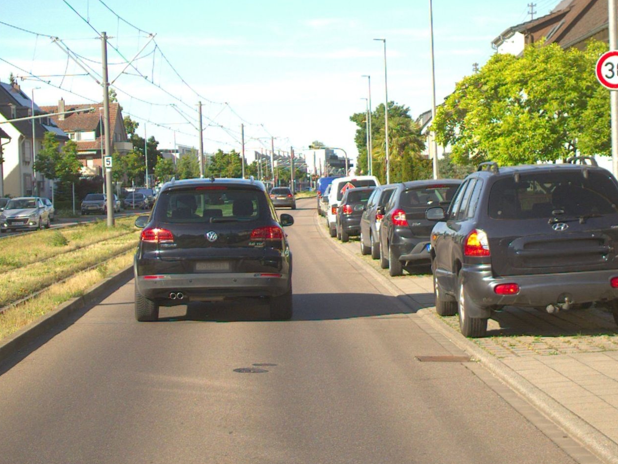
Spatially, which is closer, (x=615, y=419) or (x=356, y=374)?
(x=615, y=419)

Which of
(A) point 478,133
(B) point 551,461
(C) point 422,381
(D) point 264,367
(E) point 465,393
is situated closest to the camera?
(B) point 551,461

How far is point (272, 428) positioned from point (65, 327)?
822 centimetres

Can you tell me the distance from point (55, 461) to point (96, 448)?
1.35ft

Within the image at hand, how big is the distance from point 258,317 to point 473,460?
36.0 feet

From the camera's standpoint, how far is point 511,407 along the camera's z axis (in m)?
12.3

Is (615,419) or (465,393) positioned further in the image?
(465,393)

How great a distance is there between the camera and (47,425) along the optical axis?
1121cm

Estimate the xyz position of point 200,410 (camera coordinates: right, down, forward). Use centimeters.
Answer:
(-77, 126, 1199)

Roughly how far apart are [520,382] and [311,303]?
365 inches

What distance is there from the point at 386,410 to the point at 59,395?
8.56 feet

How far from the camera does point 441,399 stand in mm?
12726

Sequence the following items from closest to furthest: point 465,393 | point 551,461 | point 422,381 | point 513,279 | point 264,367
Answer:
point 551,461 < point 465,393 < point 422,381 < point 264,367 < point 513,279

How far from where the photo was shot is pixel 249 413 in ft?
39.1

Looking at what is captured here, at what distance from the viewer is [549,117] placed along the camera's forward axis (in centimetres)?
4519

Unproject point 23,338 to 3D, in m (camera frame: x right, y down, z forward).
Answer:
(-2.91, 1.07, 17.19)

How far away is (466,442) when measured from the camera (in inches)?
417

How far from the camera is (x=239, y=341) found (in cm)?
1729

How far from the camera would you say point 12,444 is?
10.4m

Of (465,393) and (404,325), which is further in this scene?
(404,325)

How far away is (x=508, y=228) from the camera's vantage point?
1608cm

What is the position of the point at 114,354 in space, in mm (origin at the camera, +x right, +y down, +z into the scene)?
(-1856, 1158, 16101)

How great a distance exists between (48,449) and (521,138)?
35795 millimetres
